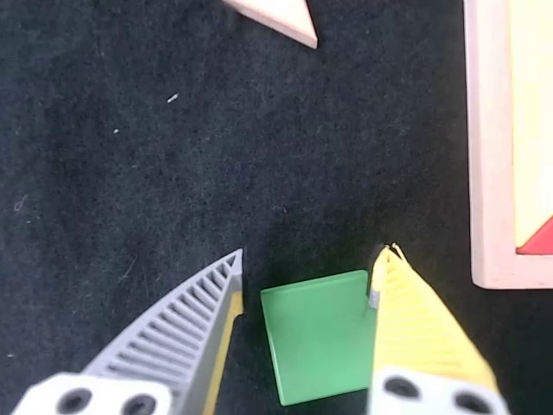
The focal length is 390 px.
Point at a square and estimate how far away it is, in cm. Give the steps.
Pixel: (317, 345)
Edges: (312, 279), (335, 395)
Size in pixels = √((335 − 312)² + (395 − 279)²) = 118 px
Actual size ≈ 3.5 cm
Depth = focal length × actual size ÷ size in pixels = 390 × 3.5 ÷ 118 = 11.6 cm
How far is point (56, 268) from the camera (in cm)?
13.3
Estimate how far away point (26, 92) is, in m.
0.13
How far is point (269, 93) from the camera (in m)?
0.13
